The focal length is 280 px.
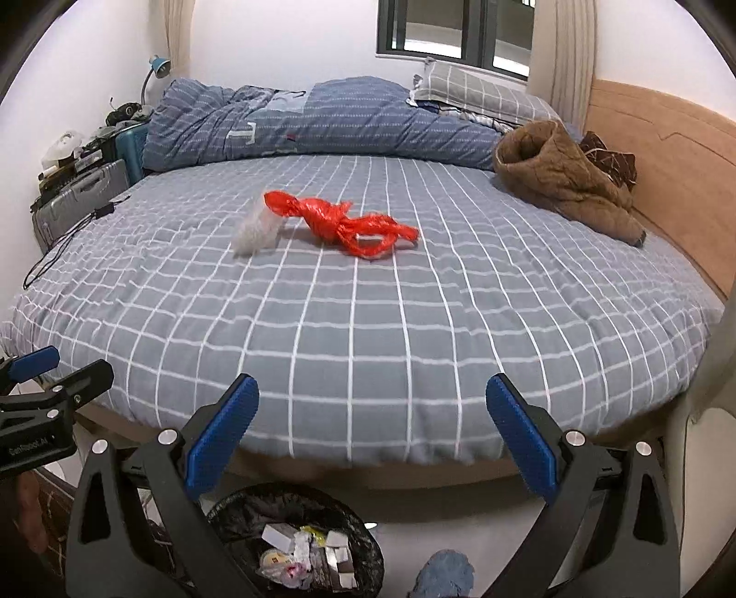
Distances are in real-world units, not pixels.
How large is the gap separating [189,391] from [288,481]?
0.797 feet

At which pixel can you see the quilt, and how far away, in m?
(299, 120), 0.815 m

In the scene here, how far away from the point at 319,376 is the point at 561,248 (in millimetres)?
469

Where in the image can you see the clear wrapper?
[255,230]

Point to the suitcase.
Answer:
[78, 198]

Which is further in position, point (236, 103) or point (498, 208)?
point (236, 103)

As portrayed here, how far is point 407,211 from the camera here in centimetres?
50.0

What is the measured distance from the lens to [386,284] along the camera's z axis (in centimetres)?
32.4

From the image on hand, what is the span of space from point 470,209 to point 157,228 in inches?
25.59

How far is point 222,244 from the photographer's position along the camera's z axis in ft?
1.27

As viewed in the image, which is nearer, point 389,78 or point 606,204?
point 606,204

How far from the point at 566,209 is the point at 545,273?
366 millimetres

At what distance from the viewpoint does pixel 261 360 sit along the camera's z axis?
0.23m

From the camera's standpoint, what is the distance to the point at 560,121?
0.79m

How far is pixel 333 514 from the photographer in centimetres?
34.3

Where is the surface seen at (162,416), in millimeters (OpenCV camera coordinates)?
(-208, 114, 203)

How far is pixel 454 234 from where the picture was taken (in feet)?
1.45

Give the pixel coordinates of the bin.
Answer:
(295, 548)

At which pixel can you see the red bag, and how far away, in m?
[341, 221], 0.370 m

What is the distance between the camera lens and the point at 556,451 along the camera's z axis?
0.06 metres

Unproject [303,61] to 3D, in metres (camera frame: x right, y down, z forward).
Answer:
(-0.330, -1.109, 0.940)

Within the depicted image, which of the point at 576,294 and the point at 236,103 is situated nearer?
the point at 576,294

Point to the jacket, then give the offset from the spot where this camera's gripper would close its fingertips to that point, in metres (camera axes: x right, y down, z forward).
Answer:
(561, 180), offset (0.468, -0.336, 0.421)
